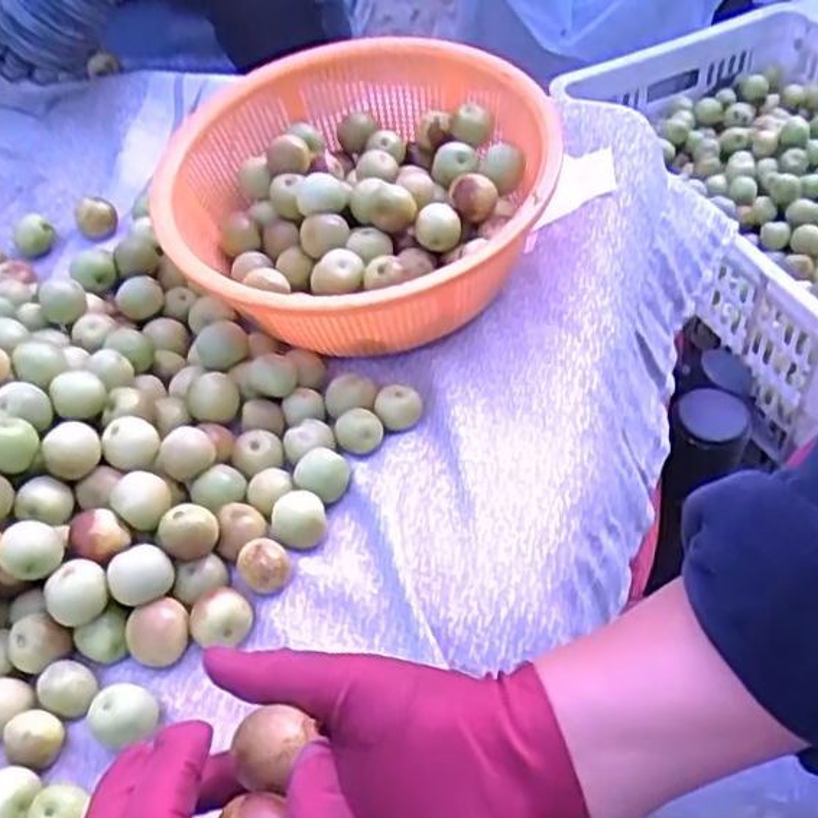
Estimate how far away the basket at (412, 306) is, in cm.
61.4
